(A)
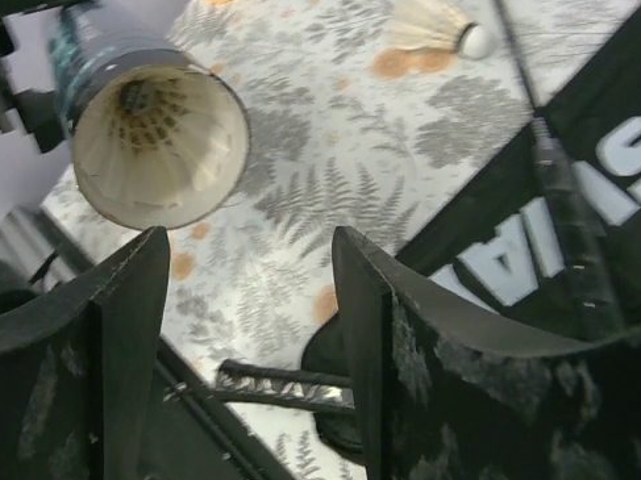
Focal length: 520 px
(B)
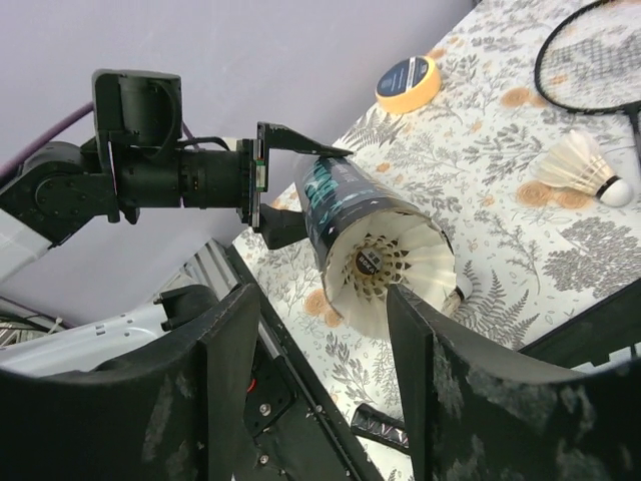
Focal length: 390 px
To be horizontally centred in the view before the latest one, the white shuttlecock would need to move right.
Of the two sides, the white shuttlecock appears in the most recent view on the right.
